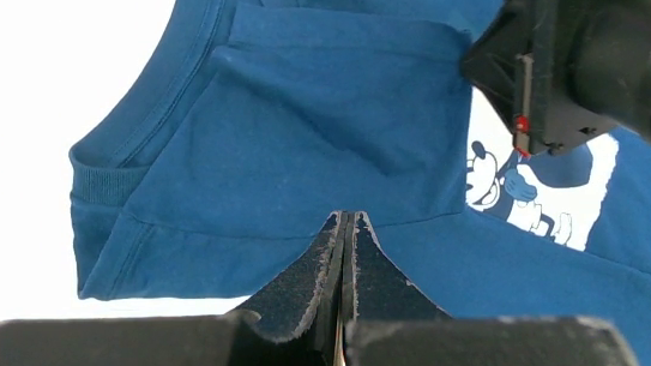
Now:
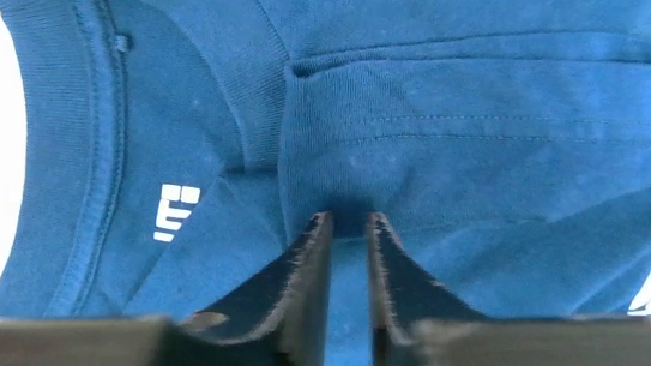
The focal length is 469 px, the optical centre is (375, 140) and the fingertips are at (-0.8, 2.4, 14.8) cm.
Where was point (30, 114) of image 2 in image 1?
[174, 12]
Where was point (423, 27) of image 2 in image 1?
[357, 7]
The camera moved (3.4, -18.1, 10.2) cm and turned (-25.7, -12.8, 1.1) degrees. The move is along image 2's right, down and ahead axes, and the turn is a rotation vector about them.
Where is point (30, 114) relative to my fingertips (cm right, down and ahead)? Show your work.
In image 1: (174, 12)
Lens distortion: small
With the camera's turn undone = (174, 12) rotated by (25.7, 12.8, -1.1) degrees = (251, -240)
Disparity in y = -240 − 114 = -354 px
Pixels from centre = -240 − 140 = -380 px
Depth = (focal length × move down − pixels from centre × move ahead) ÷ disparity = (469 × (-18.1) − (-380) × 10.2) ÷ (-354) = (-8488.9 − (-3876)) ÷ (-354) = -4612.9 ÷ (-354) = 13.0 cm
Right of the camera = (x − centre x) × depth ÷ focal length = (30 − 375) × 13.0 ÷ 469 = -9.6 cm
Down from the camera = (y − centre y) × depth ÷ focal length = (114 − 140) × 13.0 ÷ 469 = -0.7 cm
Offset = (right, down, depth) − fingertips = (-9.6, -0.7, 13.0) − (-0.8, 2.4, 14.8) = (-8.8, -3.1, -1.8) cm
Between the fingers? no
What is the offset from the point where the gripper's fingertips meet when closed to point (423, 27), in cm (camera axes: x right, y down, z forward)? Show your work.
In image 1: (357, 7)
Lens distortion: small
With the camera's turn undone = (357, 7) rotated by (25.7, 12.8, -1.1) degrees = (469, -283)
Disparity in y = -283 − 27 = -310 px
Pixels from centre = -283 − 140 = -423 px
Depth = (focal length × move down − pixels from centre × move ahead) ÷ disparity = (469 × (-18.1) − (-423) × 10.2) ÷ (-310) = (-8488.9 − (-4314.6)) ÷ (-310) = -4174.3 ÷ (-310) = 13.5 cm
Right of the camera = (x − centre x) × depth ÷ focal length = (423 − 375) × 13.5 ÷ 469 = 1.4 cm
Down from the camera = (y − centre y) × depth ÷ focal length = (27 − 140) × 13.5 ÷ 469 = -3.3 cm
Offset = (right, down, depth) − fingertips = (1.4, -3.3, 13.5) − (-0.8, 2.4, 14.8) = (2.2, -5.7, -1.3) cm
Between the fingers? no
